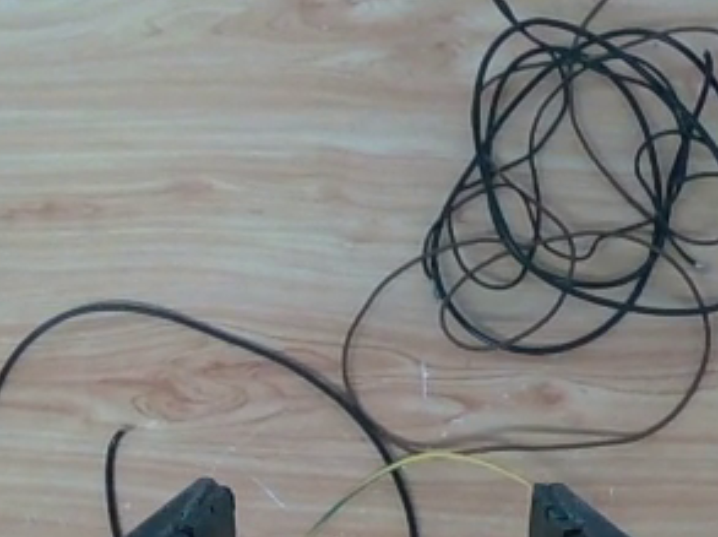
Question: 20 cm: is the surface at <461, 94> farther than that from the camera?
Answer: yes

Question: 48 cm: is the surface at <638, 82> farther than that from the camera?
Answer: no

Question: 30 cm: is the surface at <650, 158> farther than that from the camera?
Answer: yes

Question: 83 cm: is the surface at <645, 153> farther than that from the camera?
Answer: no

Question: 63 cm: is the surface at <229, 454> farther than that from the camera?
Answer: no

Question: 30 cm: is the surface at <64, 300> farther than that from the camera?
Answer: yes

